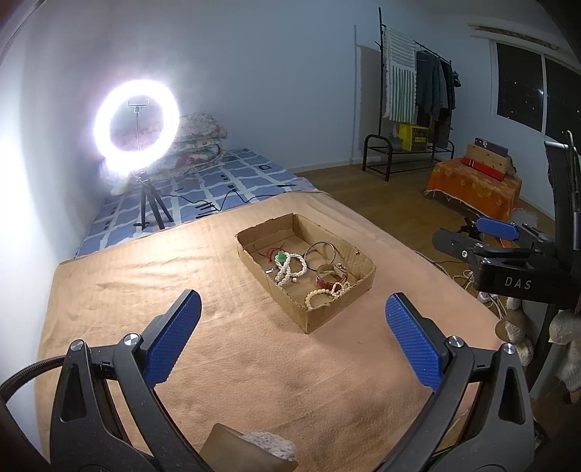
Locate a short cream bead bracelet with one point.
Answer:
[320, 295]

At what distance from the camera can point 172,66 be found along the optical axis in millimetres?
1087

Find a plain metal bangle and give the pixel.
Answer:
(320, 253)

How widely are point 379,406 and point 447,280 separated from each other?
32.9 centimetres

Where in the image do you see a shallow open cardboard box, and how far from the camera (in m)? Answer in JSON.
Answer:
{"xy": [329, 316], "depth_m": 0.348}

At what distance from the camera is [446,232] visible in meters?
0.147

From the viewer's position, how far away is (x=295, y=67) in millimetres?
1514

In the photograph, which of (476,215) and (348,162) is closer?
(476,215)

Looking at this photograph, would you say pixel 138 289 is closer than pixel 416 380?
No

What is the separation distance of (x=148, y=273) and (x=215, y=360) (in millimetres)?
290

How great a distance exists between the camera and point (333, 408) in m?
0.227

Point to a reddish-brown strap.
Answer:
(329, 279)

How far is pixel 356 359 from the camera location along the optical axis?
29.1 cm

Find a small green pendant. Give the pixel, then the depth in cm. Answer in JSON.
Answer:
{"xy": [280, 257], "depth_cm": 47.6}

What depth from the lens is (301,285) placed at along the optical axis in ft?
1.391

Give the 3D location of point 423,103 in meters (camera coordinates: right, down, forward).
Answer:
(1.358, -1.292, 1.725)

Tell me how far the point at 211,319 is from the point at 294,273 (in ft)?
0.602

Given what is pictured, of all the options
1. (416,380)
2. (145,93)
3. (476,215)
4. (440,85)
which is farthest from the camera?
(440,85)

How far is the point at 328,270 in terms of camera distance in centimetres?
44.2

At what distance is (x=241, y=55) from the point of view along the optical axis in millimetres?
1278

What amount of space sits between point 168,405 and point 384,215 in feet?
4.637

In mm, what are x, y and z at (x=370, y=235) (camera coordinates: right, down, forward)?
(211, 15, 569)
